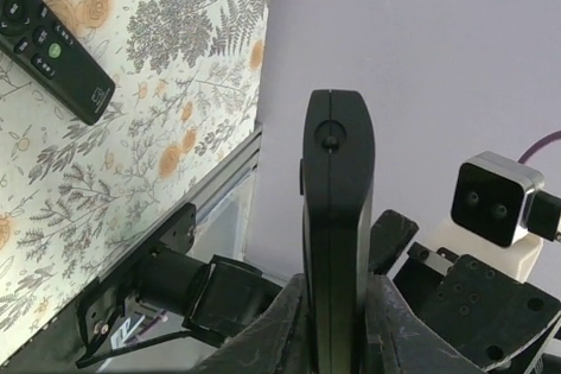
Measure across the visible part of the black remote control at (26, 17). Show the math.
Physical size ≈ 3.8 cm
Edge pixels: (0, 48), (42, 0)
Apparent size = √((42 - 0)² + (48 - 0)²) = 64 px
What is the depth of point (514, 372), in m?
0.237
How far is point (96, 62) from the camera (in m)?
0.359
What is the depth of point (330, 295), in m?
0.096
